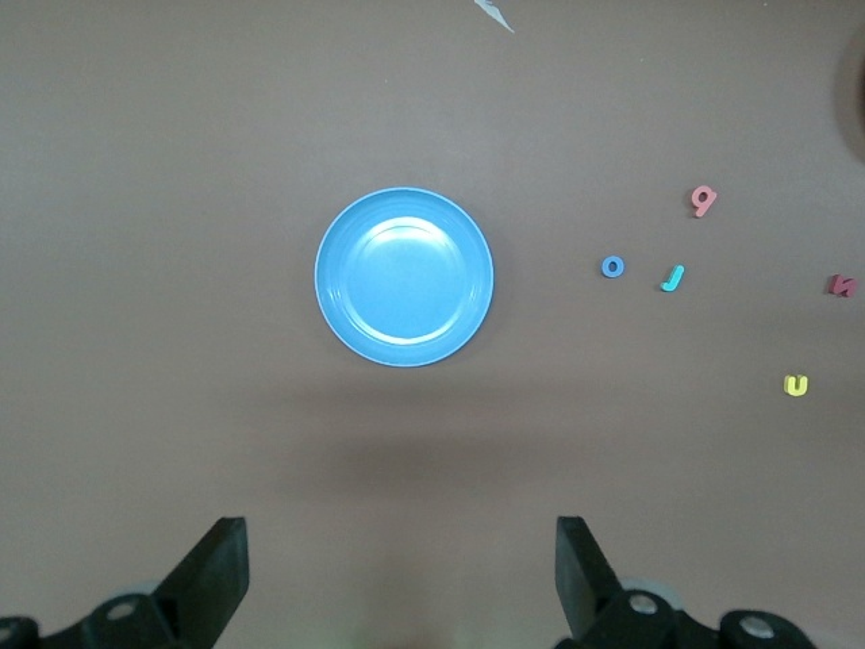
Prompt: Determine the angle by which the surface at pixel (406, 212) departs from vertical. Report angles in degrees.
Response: 70°

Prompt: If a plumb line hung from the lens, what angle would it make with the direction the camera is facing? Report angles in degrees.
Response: 7°

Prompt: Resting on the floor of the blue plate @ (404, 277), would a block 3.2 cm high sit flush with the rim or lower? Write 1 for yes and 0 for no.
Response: 0

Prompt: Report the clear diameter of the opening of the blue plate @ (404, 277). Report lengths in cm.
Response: 18.4 cm

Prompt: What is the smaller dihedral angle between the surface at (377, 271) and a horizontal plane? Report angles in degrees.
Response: 2°

